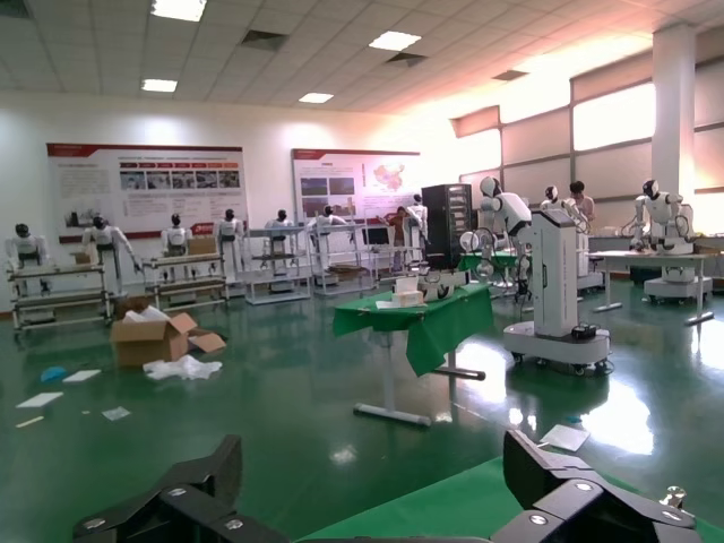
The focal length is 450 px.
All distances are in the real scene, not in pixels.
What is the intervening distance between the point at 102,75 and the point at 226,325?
434.7 centimetres

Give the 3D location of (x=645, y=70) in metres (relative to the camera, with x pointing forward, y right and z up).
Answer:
(7.207, 4.706, 3.265)

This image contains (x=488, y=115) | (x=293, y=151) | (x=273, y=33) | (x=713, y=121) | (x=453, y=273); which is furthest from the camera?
(x=488, y=115)

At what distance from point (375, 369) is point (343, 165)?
6179mm

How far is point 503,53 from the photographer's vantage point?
6922 mm

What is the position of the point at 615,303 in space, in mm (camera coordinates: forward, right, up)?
(5441, 3175, -425)

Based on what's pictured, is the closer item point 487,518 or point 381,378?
point 487,518

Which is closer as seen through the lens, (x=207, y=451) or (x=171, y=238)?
(x=207, y=451)

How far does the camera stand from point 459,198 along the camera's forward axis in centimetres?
962.0

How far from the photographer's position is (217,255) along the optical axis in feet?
23.370

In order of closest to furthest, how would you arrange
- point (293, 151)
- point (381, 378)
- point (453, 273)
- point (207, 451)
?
point (207, 451)
point (453, 273)
point (381, 378)
point (293, 151)

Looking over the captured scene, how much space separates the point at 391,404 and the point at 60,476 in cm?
182.4

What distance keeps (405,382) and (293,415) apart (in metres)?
0.880

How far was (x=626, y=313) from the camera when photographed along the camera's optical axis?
495.0cm

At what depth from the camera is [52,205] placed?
7.068 m

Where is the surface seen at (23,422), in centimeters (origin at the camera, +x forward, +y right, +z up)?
(298.5, -228.6, -104.2)

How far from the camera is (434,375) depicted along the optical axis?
11.174ft

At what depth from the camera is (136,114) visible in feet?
24.919

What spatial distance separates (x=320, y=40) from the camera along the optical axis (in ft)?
19.694

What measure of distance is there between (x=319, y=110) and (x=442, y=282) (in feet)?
23.398

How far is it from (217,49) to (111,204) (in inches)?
128.10

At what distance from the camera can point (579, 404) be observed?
2731 millimetres

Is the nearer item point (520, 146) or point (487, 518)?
point (487, 518)
